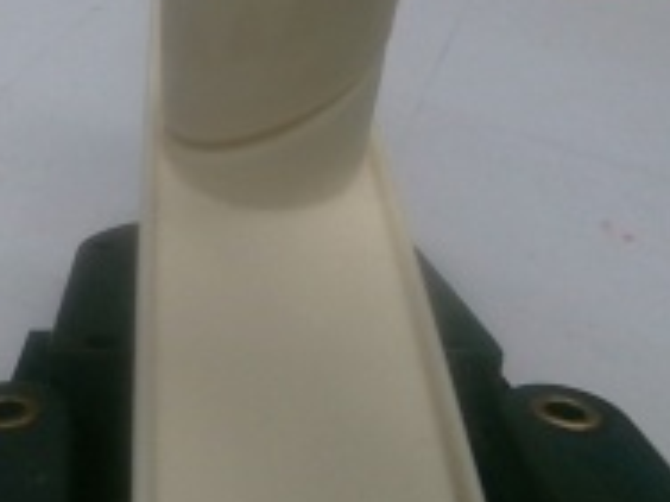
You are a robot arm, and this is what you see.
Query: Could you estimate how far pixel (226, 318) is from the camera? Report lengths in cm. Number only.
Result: 8.3
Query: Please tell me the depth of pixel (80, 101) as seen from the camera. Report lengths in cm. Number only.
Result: 23.0
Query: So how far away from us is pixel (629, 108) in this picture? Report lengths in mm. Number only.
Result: 284
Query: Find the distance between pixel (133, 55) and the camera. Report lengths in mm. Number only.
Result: 253
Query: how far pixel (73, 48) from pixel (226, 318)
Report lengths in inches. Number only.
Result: 7.8
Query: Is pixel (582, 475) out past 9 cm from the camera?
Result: Nope
